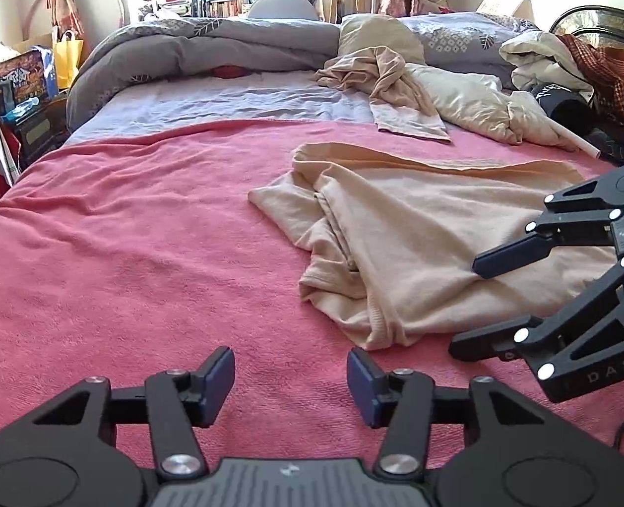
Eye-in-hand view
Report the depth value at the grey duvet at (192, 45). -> Roughly 823 millimetres.
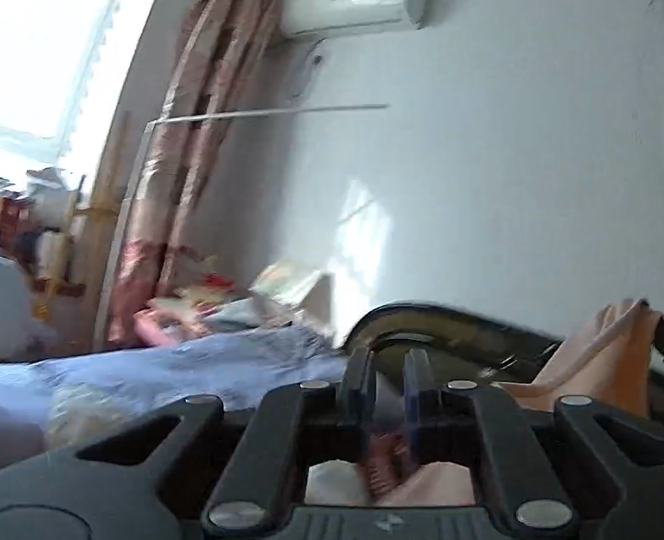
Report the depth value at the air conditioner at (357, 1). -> Roughly 2061 millimetres.
